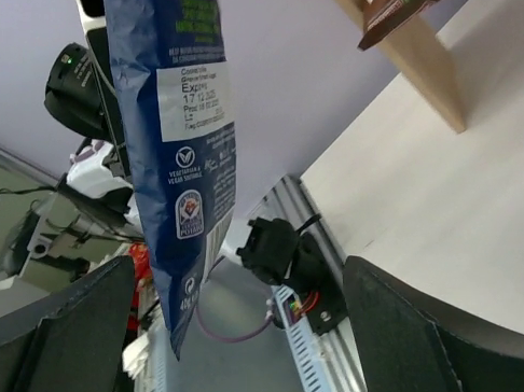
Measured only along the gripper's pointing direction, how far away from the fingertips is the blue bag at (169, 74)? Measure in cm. 4.1 cm
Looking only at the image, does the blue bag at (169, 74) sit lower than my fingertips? No
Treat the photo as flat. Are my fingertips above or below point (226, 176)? Below
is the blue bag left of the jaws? Yes
